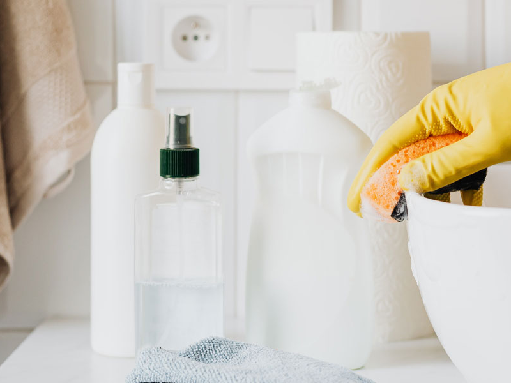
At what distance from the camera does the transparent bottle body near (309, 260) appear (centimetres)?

60.5 cm

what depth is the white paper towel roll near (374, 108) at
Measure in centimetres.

69.9 cm

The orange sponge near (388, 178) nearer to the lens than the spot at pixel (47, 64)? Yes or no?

Yes

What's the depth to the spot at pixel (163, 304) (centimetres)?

62.1 cm

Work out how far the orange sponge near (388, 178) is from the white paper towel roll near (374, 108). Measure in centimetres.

17.3 cm

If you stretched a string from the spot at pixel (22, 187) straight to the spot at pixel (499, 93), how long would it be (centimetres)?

40.8 cm

